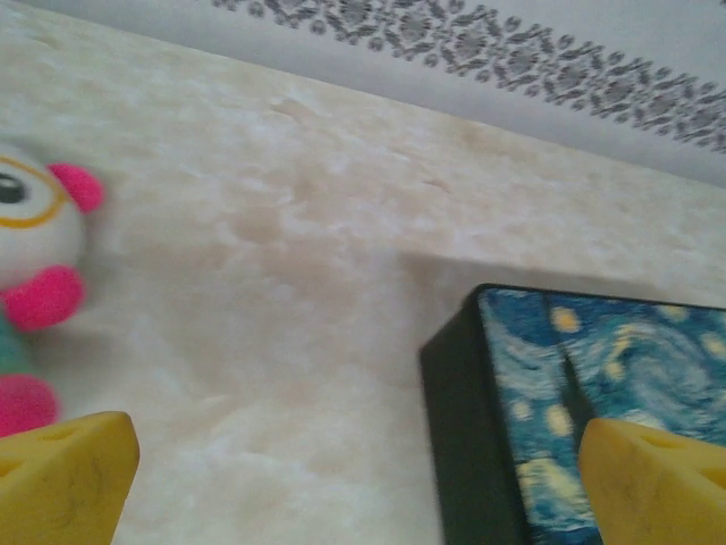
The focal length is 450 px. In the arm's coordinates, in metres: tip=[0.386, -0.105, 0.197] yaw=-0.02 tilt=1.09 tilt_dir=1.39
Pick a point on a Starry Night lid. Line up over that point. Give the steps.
Starry Night lid: pixel (649, 360)
Spot straight below the gripper: (253, 527)
Offset right in the image: about 0.208 m
Offset up in the image: about 0.085 m
Image right, in the arm's axes = (cos(yaw), sin(yaw)) = (cos(-0.02), sin(-0.02)) = (1.000, -0.020)
Image up, in the arm's axes = (-sin(yaw), cos(yaw)) = (0.020, 1.000)
Move = offset right * image right + offset up * image up = 0.208 * (1.000, -0.020) + 0.085 * (0.020, 1.000) = (0.210, 0.081) m
New position = tip + move = (0.386, -0.105) + (0.210, 0.081) = (0.596, -0.024) m
Length of the move = sqrt(0.210^2 + 0.081^2) = 0.225 m
Already lined up (within 0.02 m)? 0.225 >= 0.02, so no
